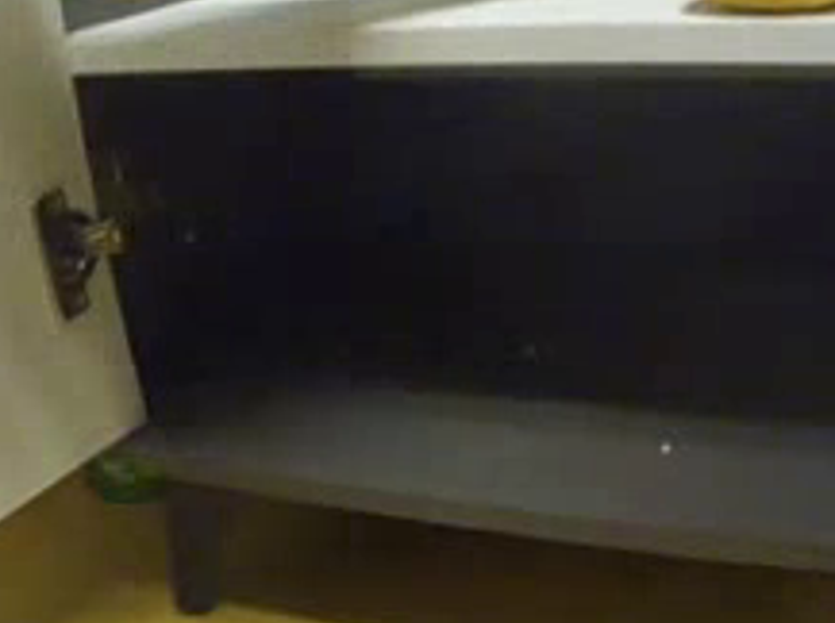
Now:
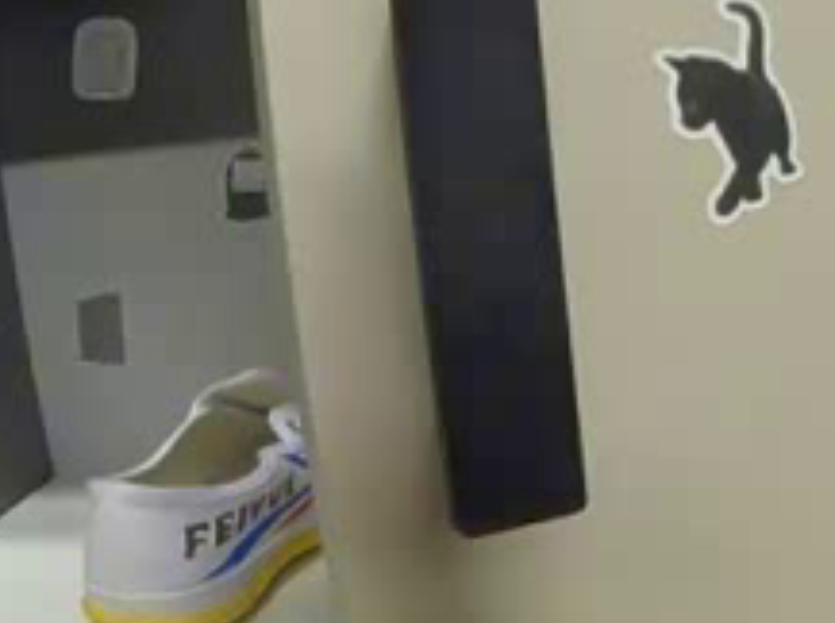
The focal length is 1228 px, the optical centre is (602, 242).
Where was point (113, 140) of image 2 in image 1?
out of view
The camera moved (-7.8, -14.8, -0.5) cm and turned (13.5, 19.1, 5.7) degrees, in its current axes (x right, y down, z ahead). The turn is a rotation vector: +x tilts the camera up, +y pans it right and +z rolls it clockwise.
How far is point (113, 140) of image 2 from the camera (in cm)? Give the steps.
Match in image 1: out of view, so can't triangulate
Depth ~ 64.4 cm
